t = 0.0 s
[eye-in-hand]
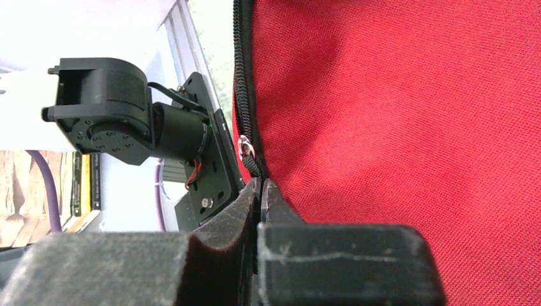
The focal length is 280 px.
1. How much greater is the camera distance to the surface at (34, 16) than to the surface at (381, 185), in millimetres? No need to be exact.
249
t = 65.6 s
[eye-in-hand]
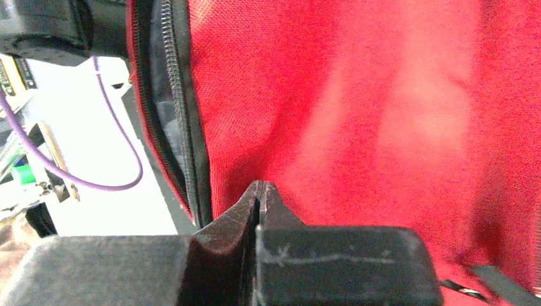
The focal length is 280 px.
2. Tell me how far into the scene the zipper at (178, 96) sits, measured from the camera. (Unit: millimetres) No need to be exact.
134
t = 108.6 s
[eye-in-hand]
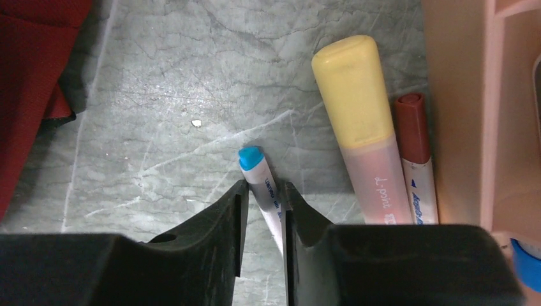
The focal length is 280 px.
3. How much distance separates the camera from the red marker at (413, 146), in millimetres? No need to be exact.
121
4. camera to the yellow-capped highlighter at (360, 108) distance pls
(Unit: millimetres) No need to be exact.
105
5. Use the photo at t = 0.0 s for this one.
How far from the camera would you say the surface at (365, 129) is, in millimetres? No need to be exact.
191
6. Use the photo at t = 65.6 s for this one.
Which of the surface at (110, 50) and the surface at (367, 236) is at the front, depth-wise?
surface at (367, 236)
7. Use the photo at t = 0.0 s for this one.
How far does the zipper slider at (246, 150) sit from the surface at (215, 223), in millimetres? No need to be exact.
83
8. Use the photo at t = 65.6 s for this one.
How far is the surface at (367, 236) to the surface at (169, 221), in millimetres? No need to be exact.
405
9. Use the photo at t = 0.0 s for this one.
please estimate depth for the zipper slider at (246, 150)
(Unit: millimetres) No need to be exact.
167
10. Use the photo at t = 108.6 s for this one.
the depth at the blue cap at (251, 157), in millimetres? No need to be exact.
134
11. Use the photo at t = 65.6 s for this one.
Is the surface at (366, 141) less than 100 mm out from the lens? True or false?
false
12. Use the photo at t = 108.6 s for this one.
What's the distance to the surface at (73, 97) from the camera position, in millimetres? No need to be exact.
131
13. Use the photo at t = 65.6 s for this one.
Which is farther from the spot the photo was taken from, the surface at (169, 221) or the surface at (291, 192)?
surface at (169, 221)
